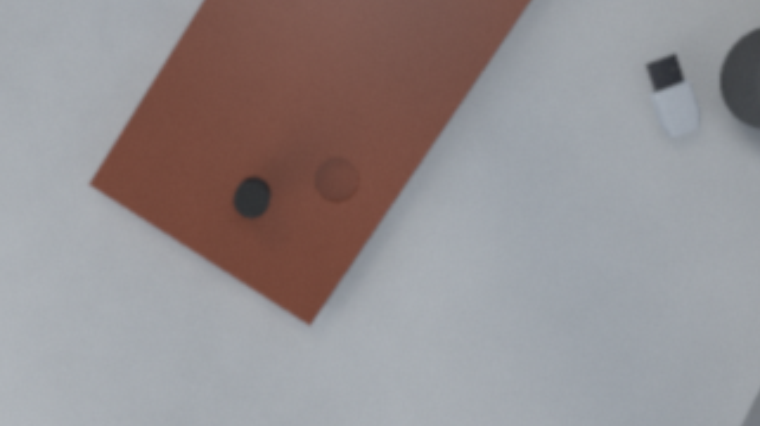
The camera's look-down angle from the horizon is 80°.
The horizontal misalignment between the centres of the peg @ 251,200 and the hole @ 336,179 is 35 mm.
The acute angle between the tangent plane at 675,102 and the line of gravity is 88°.
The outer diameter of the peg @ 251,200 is 15 mm.
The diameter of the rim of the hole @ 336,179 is 19 mm.
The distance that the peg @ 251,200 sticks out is 20 mm.
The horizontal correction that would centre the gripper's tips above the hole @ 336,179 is 20 mm.
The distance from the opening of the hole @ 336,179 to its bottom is 5 mm.
